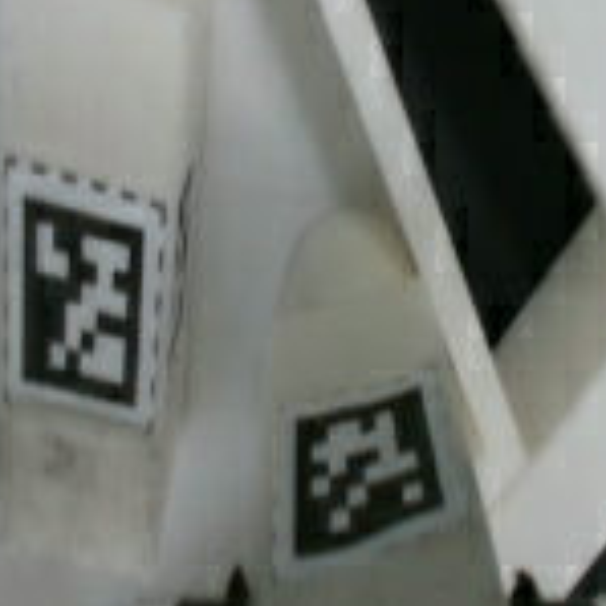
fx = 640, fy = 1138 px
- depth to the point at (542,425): 130 millimeters
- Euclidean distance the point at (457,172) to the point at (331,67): 30 millimeters
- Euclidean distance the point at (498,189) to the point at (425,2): 28 millimeters
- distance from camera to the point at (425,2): 128 millimeters
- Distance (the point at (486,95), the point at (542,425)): 40 millimeters
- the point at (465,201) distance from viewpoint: 136 millimeters
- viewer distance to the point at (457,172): 135 millimeters
